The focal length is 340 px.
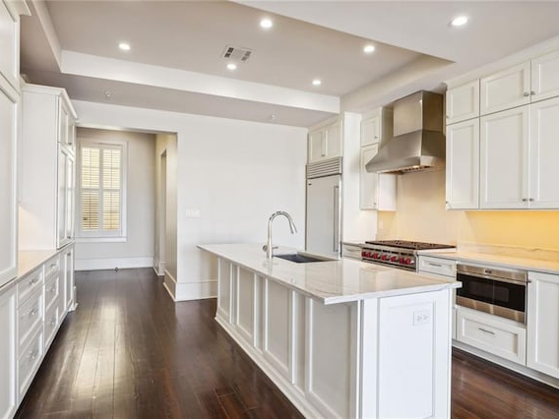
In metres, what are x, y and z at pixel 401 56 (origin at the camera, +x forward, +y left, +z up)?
(3.57, -1.25, 1.57)

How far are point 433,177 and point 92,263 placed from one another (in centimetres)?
665

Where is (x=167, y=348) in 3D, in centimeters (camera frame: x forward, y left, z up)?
(318, 104, -129)

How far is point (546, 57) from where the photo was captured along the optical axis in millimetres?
2802

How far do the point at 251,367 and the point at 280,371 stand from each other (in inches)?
16.2

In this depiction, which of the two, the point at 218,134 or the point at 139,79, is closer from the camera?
the point at 139,79

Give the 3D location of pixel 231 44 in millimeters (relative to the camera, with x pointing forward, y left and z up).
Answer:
(3298, 459, 1581)

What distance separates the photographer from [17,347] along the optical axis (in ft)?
6.61

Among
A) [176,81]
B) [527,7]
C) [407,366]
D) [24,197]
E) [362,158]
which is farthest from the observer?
[362,158]

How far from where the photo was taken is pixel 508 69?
10.1 ft

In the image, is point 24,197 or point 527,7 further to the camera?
point 24,197

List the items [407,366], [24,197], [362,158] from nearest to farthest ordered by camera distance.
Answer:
[407,366], [24,197], [362,158]

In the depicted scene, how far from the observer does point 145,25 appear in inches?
116

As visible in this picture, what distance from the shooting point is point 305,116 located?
16.8 ft

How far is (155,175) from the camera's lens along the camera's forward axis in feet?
24.9

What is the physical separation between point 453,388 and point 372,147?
308cm

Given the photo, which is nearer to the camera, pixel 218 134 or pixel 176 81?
pixel 176 81

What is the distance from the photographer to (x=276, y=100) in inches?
178

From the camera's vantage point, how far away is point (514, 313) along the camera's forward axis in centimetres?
277

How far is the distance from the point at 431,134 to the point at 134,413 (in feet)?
12.5

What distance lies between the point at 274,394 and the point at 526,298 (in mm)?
2038

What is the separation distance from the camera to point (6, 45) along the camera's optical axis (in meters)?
1.83

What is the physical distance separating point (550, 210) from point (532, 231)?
1.25 ft
